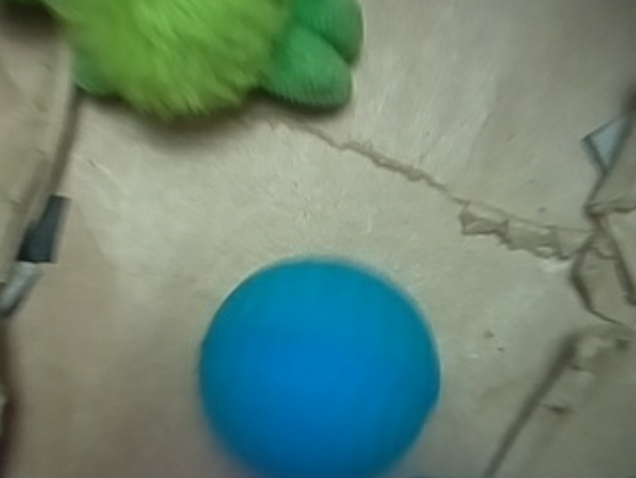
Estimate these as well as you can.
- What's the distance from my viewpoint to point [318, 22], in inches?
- 4.6 in
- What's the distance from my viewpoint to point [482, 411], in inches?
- 5.1 in
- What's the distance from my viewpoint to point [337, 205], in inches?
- 5.2 in
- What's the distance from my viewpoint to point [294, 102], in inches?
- 5.2 in
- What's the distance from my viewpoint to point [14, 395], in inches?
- 4.9 in
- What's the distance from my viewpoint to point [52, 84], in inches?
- 5.0 in
